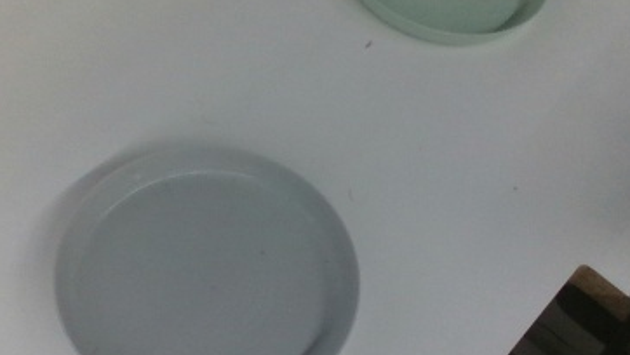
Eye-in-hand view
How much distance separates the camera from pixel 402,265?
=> 535 millimeters.
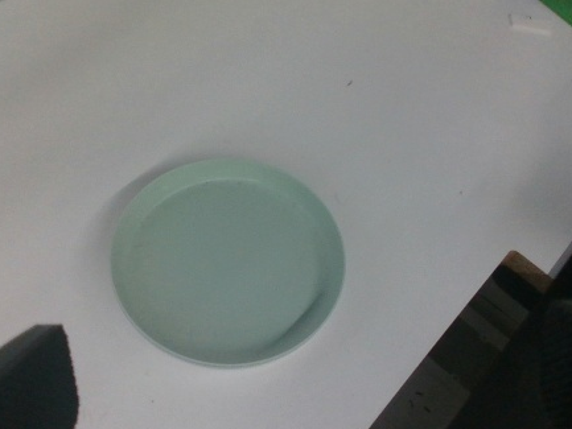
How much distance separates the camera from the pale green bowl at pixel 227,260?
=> 502 millimeters.
